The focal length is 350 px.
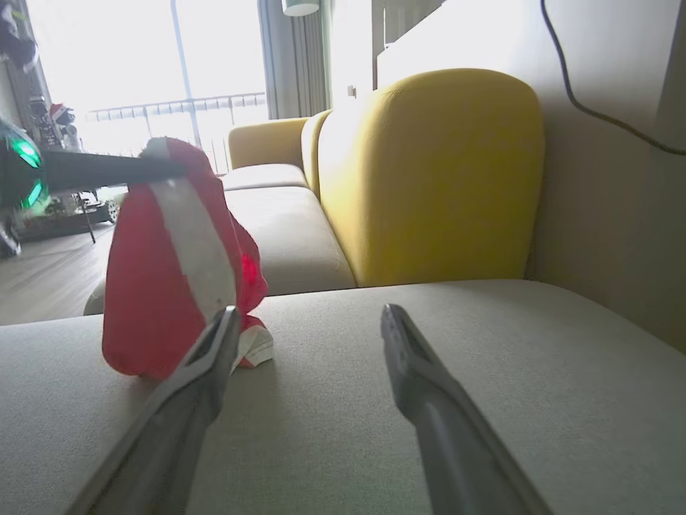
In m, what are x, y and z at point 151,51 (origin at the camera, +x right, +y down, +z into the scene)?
(-1.941, -2.089, 3.497)

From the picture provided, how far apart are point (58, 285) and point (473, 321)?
6.433ft

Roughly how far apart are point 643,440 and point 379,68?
182.9cm

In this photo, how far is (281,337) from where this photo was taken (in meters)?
0.396

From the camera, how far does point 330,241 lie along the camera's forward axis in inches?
35.11

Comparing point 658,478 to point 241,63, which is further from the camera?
point 241,63

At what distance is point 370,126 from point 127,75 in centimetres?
401.2

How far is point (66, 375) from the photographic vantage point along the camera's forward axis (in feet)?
1.104

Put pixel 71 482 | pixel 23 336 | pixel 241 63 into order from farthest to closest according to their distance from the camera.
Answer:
pixel 241 63 → pixel 23 336 → pixel 71 482

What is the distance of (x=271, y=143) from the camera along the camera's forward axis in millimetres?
2835

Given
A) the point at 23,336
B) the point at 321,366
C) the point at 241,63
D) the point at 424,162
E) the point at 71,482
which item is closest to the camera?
the point at 71,482

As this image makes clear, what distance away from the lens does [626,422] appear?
0.283 m

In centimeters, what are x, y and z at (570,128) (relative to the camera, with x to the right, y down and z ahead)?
(34.6, -19.6, 58.5)

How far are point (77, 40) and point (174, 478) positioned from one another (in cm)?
474.5

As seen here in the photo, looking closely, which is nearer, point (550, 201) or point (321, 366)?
point (321, 366)

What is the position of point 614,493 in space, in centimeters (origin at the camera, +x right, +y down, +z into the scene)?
(17.7, 15.3, 22.7)

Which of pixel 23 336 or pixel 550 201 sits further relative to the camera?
pixel 550 201

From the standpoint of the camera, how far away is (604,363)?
1.159ft

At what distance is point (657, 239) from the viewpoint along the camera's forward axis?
1.638 ft

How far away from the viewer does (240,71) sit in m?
3.682

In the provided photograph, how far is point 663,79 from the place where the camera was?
1.446 feet

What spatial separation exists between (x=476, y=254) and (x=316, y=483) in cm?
53.4

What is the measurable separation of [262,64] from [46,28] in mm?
2163
